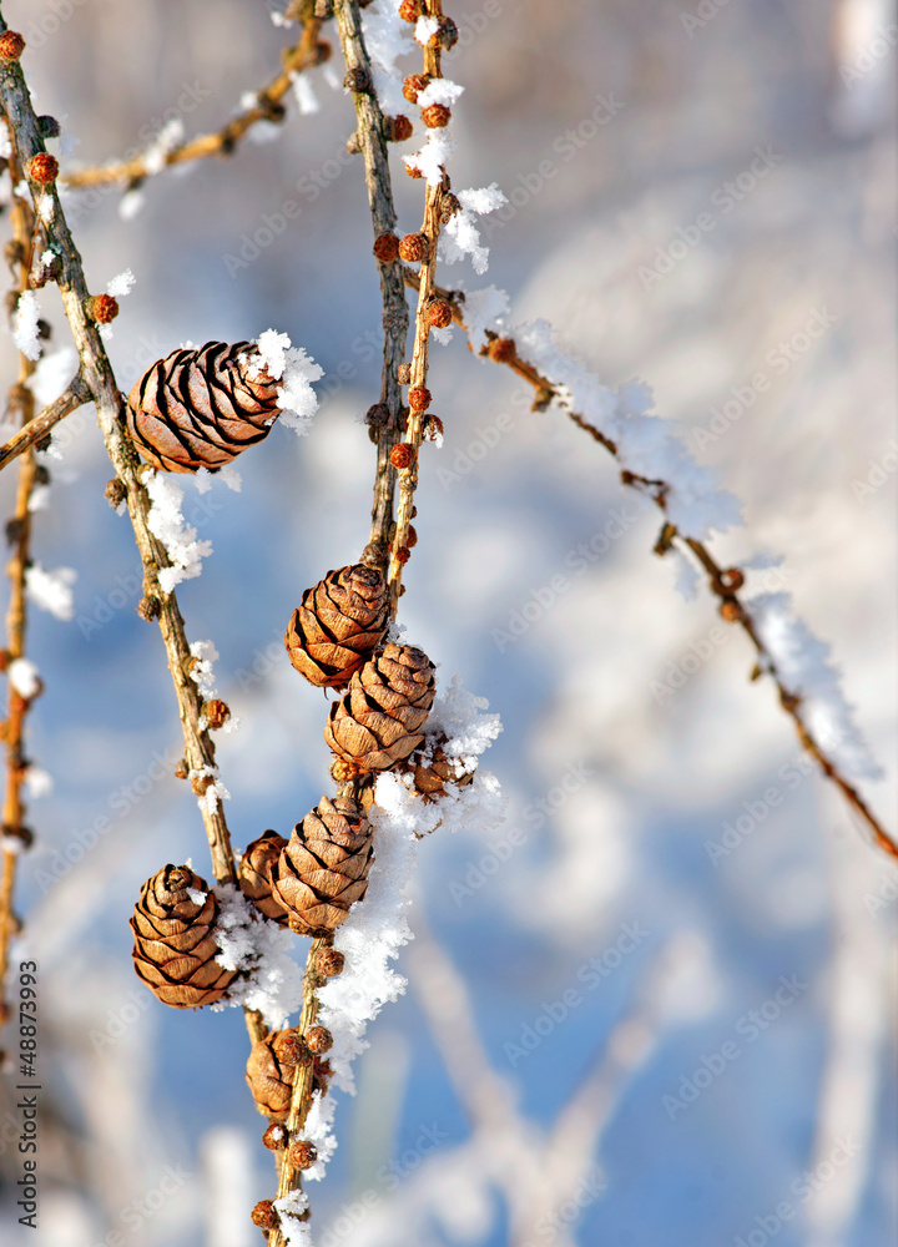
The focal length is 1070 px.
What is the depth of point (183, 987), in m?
0.168
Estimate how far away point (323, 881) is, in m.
0.157
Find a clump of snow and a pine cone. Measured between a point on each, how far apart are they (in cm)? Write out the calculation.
Clump of snow: pixel (813, 682), depth ≈ 20.3 cm
Pine cone: pixel (201, 407), depth ≈ 15.9 cm
Offset in the image plane ≈ 11.5 cm
Depth offset = 20.3 − 15.9 = 4.4 cm
Distance = √(offset in the image plane² + depth offset²) = √(11.5² + 4.4²) = 12.3 cm
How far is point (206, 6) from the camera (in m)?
0.292
